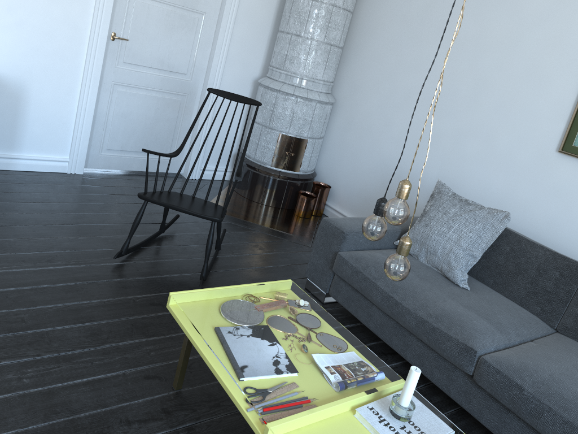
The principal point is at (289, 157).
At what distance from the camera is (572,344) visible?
8.07ft

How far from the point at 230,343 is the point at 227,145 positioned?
7.04 m

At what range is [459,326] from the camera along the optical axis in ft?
7.61

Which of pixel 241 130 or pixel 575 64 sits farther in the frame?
pixel 241 130

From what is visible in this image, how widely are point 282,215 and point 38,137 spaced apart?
203 centimetres

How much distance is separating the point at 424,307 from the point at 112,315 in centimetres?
151

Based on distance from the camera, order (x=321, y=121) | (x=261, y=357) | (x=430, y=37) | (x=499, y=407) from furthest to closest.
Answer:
(x=261, y=357), (x=321, y=121), (x=430, y=37), (x=499, y=407)

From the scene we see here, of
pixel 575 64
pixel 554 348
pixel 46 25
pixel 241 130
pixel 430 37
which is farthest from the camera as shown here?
pixel 241 130

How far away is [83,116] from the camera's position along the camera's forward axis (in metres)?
3.88

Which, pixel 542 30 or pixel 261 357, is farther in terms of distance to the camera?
pixel 261 357

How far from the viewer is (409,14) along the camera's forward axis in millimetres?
4063

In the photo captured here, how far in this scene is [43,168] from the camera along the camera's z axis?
3.84 meters

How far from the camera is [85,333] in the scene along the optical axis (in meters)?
2.17

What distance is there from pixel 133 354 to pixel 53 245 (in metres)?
1.03

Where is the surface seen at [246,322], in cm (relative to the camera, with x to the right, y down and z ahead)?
(-94, 362, 1093)

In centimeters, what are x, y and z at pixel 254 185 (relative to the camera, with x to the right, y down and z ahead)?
(-31, 25, 446)

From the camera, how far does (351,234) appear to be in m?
2.90

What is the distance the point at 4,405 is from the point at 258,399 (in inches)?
369

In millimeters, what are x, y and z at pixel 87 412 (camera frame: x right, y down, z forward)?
(-717, 905, 1765)

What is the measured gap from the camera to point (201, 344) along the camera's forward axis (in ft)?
5.66

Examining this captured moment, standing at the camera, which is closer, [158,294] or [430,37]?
[158,294]

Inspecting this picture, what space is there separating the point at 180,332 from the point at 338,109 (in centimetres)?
279

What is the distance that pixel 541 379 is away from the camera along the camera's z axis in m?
2.04
